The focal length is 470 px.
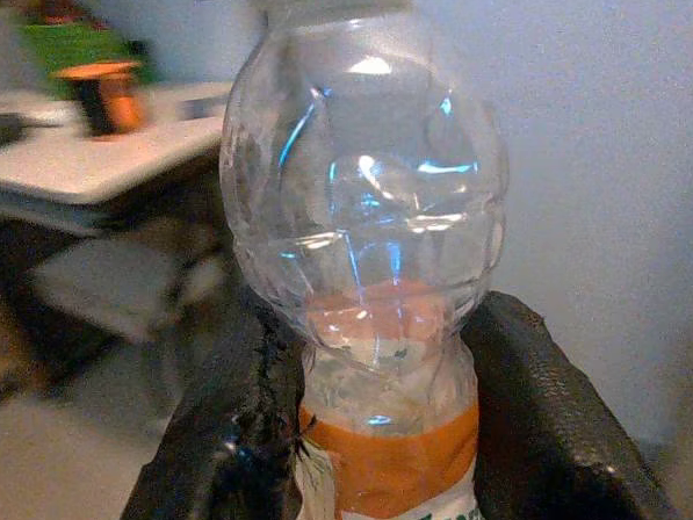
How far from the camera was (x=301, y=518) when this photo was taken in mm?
71

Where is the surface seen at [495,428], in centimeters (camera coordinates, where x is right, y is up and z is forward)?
(2.2, -2.5, 6.8)

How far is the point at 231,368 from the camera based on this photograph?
0.066m

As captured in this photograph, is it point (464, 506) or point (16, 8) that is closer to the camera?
point (464, 506)

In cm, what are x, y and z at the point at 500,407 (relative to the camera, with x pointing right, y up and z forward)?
(2.2, -2.1, 6.7)

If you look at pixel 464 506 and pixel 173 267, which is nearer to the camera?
pixel 464 506

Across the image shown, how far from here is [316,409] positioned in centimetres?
6.9

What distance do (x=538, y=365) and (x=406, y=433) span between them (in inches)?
0.81

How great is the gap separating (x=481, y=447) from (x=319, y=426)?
25mm

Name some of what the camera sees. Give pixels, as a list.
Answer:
- upright bottle (366,255)

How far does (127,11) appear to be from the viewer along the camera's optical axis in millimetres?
962

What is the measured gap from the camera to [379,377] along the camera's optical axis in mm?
67

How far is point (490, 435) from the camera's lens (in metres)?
0.069

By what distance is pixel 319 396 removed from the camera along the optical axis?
0.228 feet

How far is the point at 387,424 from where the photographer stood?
0.065 meters

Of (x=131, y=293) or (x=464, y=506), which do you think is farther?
(x=131, y=293)

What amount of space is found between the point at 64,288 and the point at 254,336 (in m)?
1.058
